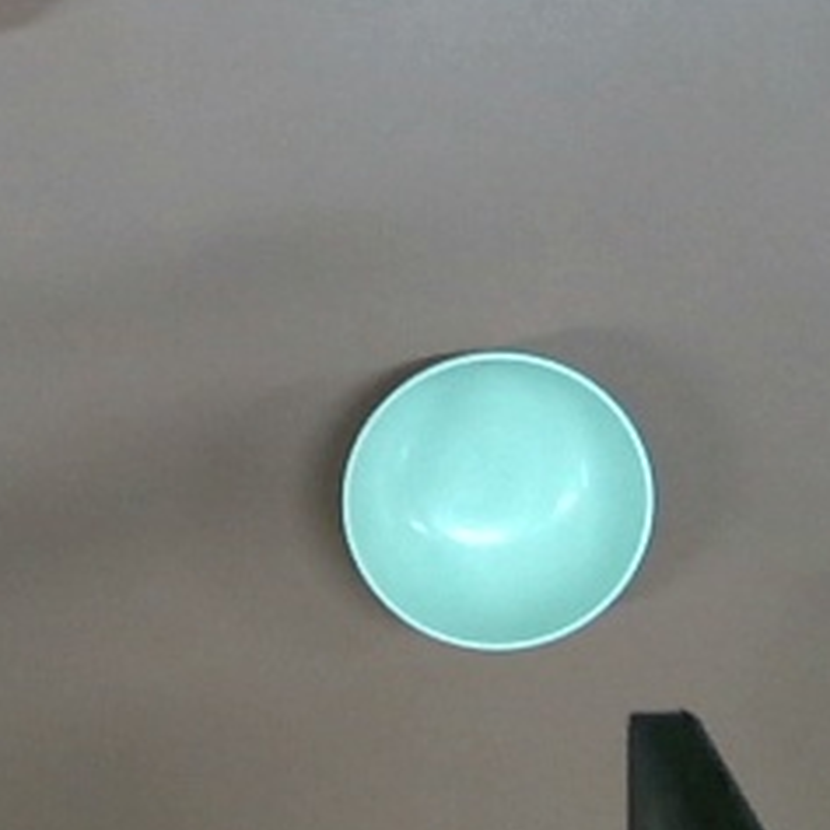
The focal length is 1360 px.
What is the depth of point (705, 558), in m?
0.645
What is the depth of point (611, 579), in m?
0.619
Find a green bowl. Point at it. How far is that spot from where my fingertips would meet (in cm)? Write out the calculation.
Where the fingertips would meet: at (234, 733), depth ≈ 16.4 cm
Green bowl: at (499, 478), depth ≈ 64.0 cm
Ahead = object depth - fingertip depth = 64.0 - 16.4 = 47.6 cm
Right of the fingertips ≈ 9.3 cm
Down from the fingertips ≈ 5.2 cm
Total distance = sqrt(ahead^2 + right^2 + down^2) = sqrt(47.6^2 + 9.3^2 + 5.2^2) = 48.8 cm
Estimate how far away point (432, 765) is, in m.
0.665
